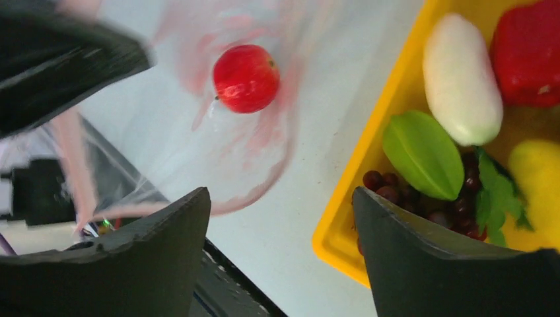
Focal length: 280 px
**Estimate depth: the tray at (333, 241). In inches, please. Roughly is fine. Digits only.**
12

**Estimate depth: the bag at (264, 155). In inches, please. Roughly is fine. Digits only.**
15

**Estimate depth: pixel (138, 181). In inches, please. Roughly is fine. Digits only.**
18

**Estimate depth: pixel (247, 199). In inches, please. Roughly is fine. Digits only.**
15

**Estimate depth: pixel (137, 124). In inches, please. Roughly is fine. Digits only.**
19

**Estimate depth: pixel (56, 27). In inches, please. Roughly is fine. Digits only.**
5

